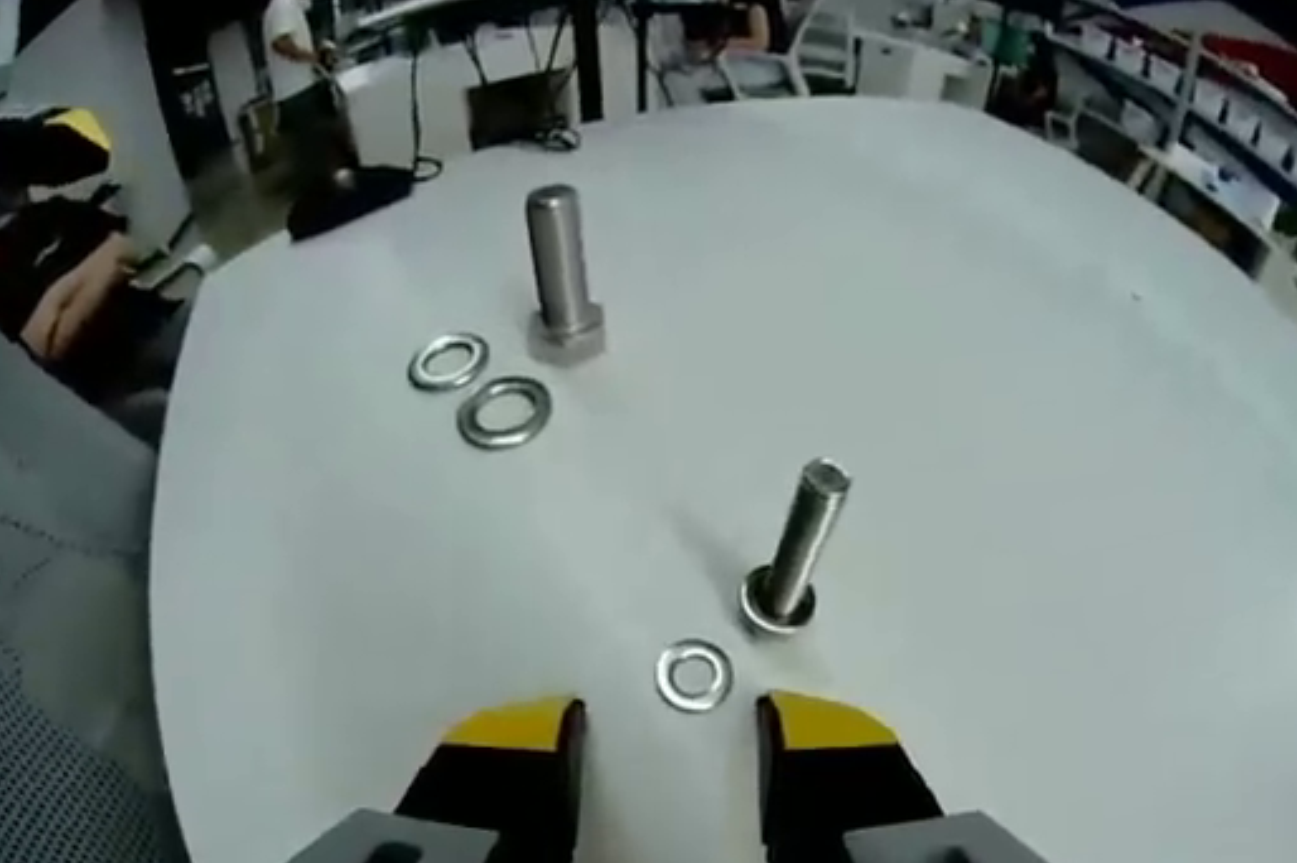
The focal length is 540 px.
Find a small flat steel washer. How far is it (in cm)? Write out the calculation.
Position in the image: (692, 672)
Edges: (654, 676), (733, 676)
Apparent size = 733 - 654 = 79 px
True size: about 2.0 cm
Distance from the camera = focal length * true size / apparent size = 540 * 2.0 / 79 = 13.7 cm
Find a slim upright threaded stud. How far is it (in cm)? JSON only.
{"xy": [793, 546], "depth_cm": 10.6}
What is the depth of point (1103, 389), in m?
0.200
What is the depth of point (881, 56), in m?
2.438
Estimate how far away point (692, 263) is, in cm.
26.0
